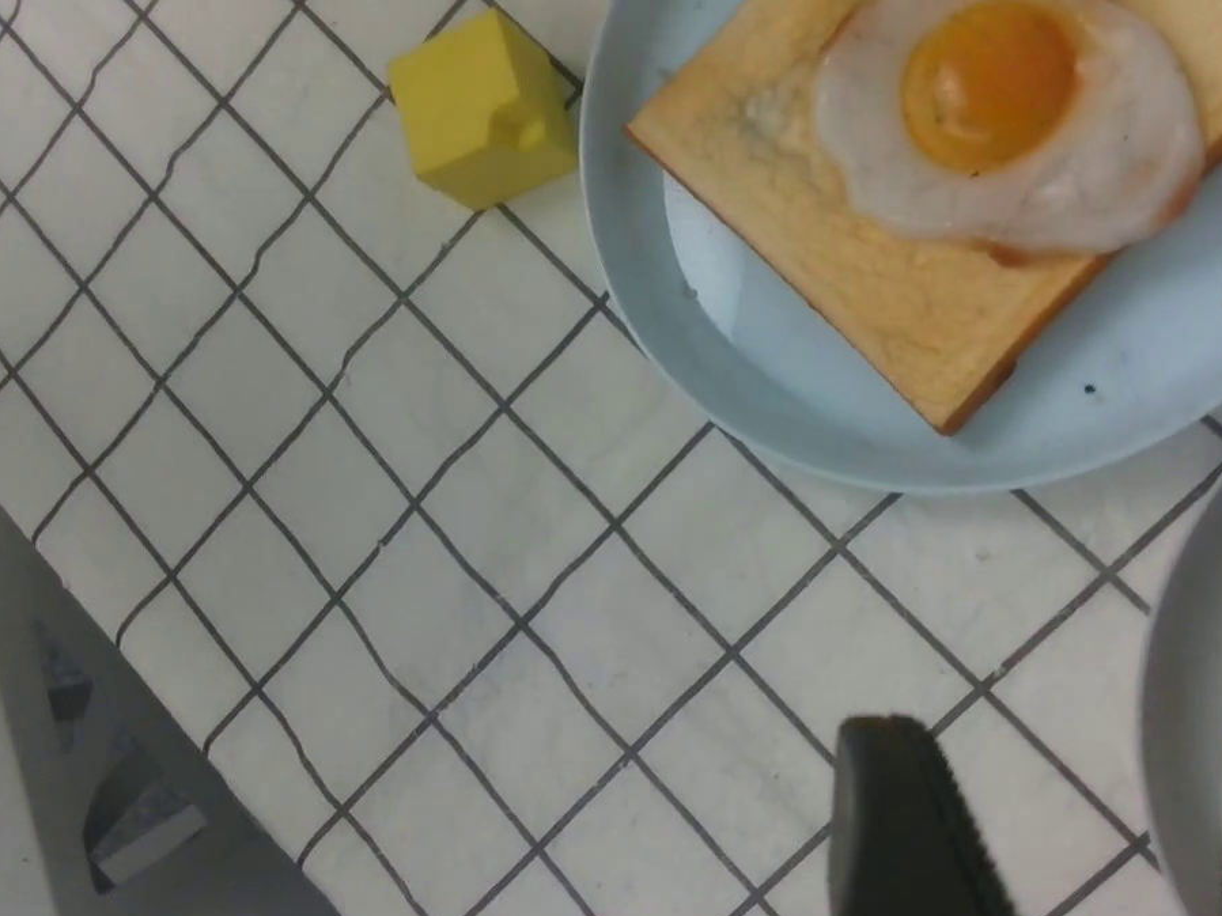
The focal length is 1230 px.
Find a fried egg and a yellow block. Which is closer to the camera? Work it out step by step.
Fried egg: at (1006, 110), depth ≈ 28.0 cm
Yellow block: at (475, 83), depth ≈ 32.6 cm
Comparison: 28.0 < 32.6
Closer to the camera: fried egg
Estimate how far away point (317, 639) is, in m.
0.375
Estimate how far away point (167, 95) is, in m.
0.412
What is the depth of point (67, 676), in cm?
50.7
